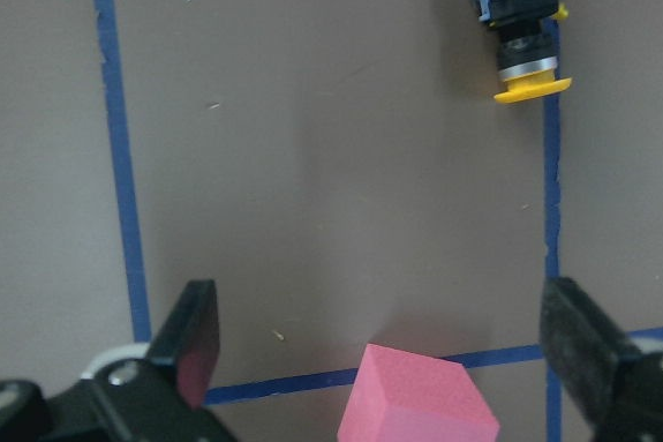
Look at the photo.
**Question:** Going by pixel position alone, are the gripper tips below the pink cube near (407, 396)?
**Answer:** No.

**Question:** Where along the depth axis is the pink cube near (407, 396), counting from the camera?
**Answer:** 267 mm, roughly.

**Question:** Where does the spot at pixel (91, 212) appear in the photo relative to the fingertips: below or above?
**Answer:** In the photo, the spot at pixel (91, 212) is above the fingertips.

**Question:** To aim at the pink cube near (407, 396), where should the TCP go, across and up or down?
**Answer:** Just 21 mm right and 97 mm down.

